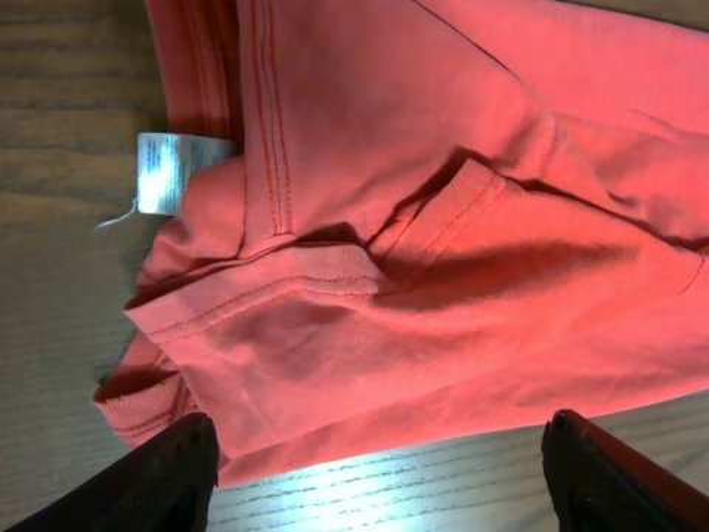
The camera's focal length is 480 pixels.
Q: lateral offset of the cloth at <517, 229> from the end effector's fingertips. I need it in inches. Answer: For the cloth at <517, 229>: 2.5 inches to the right.
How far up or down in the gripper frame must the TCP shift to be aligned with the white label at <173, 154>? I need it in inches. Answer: In gripper coordinates, the vertical correction needed to align with the white label at <173, 154> is 1.2 inches up.
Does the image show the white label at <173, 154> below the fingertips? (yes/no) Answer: No.
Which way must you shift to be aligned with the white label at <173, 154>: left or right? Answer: Looks like left.
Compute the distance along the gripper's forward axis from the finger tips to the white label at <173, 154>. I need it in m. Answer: About 0.112 meters.
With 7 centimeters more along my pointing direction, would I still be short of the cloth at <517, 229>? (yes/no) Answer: Yes.
